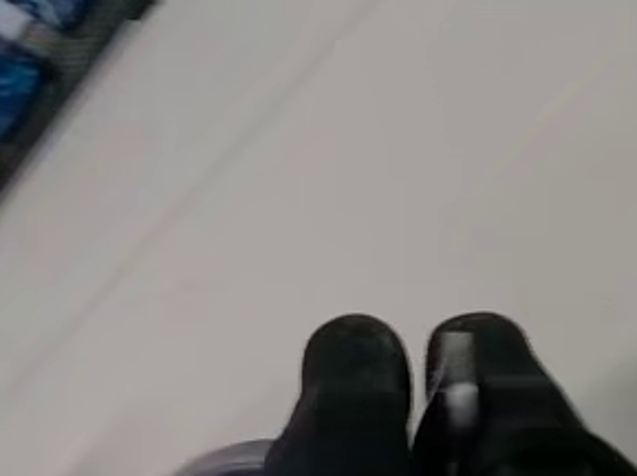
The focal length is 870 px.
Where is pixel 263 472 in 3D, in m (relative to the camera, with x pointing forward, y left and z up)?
(0.071, 0.004, -0.019)

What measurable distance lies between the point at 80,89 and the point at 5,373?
16.5 centimetres

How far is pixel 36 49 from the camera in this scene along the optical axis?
54.3 centimetres

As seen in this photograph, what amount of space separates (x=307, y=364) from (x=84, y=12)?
44.0 cm

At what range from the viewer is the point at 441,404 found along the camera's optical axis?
79 mm

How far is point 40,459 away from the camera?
1.000ft

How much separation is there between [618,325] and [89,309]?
22.8 cm

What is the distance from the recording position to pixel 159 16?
41.4 cm

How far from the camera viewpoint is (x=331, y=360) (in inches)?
3.36

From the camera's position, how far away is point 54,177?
1.433 feet

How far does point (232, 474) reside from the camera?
17.4 cm

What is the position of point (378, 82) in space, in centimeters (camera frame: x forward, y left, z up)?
(24.2, -1.7, 4.2)

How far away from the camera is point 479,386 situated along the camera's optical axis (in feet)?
0.254

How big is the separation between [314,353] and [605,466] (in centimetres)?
3.2

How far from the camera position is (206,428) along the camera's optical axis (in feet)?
0.765

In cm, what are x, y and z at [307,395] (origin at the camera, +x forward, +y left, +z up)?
(7.9, 0.1, -1.5)

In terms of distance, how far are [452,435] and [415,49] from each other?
17.3 centimetres
